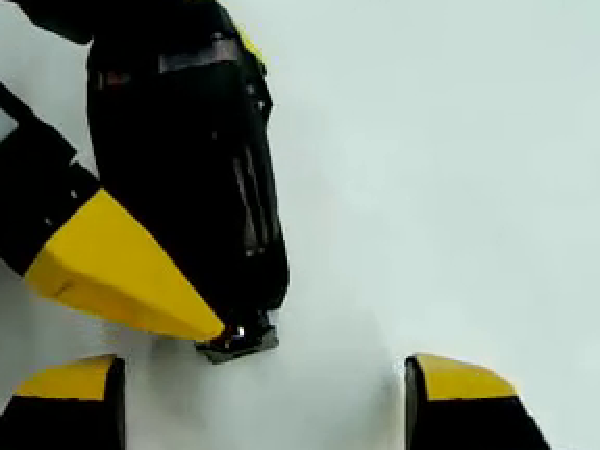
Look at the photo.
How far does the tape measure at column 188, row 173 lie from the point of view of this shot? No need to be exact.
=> 10 centimeters
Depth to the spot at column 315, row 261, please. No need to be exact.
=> 17 centimeters
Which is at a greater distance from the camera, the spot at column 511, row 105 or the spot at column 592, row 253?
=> the spot at column 511, row 105
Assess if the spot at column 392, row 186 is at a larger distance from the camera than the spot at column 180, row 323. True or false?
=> true
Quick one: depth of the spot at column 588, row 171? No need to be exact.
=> 18 centimeters
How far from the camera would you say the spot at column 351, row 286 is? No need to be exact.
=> 16 centimeters
